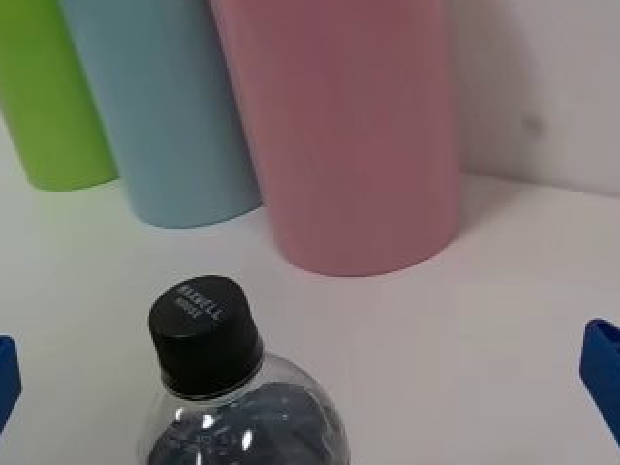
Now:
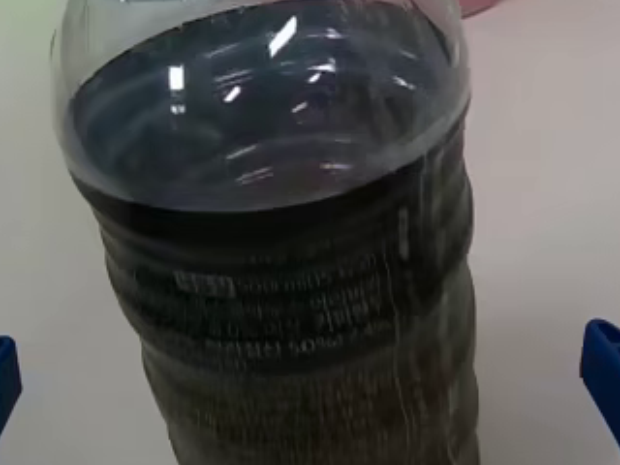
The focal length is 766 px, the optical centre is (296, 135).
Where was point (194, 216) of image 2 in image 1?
out of view
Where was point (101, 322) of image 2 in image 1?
out of view
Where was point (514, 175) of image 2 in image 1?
[446, 416]
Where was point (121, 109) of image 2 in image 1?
out of view
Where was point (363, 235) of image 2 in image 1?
out of view
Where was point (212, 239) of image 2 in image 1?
out of view
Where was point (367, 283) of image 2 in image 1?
out of view
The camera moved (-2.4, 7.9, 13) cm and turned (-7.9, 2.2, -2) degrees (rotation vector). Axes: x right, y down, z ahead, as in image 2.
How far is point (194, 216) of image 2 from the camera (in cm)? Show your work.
Same point in image 1: out of view, so can't triangulate
Depth by eye ≈ 10.4 cm
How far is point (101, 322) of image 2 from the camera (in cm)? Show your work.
Same point in image 1: out of view, so can't triangulate
Depth by eye ≈ 25.3 cm
